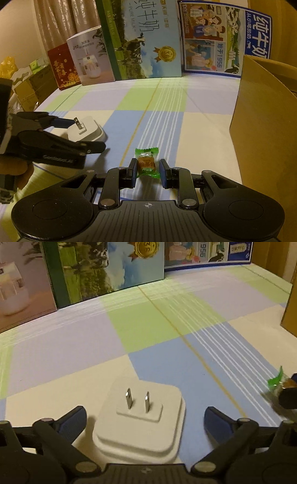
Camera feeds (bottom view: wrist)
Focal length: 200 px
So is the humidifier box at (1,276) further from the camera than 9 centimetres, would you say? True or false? True.
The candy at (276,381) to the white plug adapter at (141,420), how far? Approx. 12.1 centimetres.
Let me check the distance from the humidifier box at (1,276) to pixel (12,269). Approx. 2.0 centimetres.
